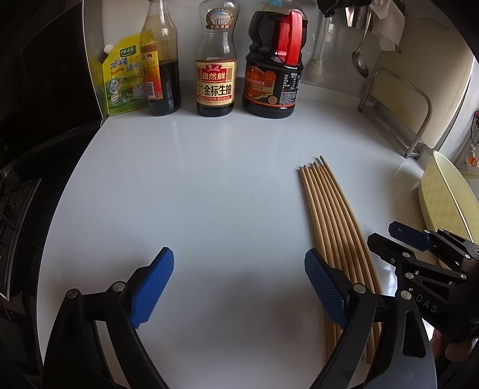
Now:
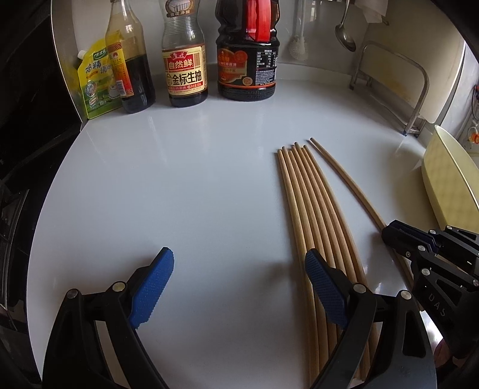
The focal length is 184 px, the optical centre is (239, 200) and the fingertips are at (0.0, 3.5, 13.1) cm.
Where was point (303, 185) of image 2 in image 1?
[322, 201]
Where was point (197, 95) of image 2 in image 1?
[224, 107]
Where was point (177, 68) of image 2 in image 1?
[210, 80]
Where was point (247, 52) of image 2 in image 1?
[276, 74]
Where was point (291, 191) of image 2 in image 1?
[313, 205]
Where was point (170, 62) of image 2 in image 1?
[204, 72]
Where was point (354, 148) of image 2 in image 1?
[360, 168]
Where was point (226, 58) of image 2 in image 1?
[255, 76]
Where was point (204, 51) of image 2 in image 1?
[236, 66]
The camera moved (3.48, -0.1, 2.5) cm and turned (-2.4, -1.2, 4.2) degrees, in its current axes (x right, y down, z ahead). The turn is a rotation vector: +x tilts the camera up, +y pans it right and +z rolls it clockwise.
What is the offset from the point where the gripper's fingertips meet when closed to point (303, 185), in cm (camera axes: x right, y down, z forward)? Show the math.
Match in image 1: (322, 201)
Lens distortion: too large to triangulate
Depth ≈ 16.1 cm
Right of the camera ≈ 5.8 cm
Down from the camera ≈ -1.3 cm
Offset = (right, down, depth) - fingertips = (5.8, -1.3, 16.1) - (0.0, 3.5, 13.1) = (5.8, -4.8, 3.0) cm
Between the fingers? no
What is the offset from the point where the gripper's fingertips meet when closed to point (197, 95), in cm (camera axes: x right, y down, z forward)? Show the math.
Match in image 1: (224, 107)
Lens distortion: too large to triangulate
Depth ≈ 24.5 cm
Right of the camera ≈ -6.5 cm
Down from the camera ≈ -16.1 cm
Offset = (right, down, depth) - fingertips = (-6.5, -16.1, 24.5) - (0.0, 3.5, 13.1) = (-6.5, -19.6, 11.4) cm
Between the fingers? no
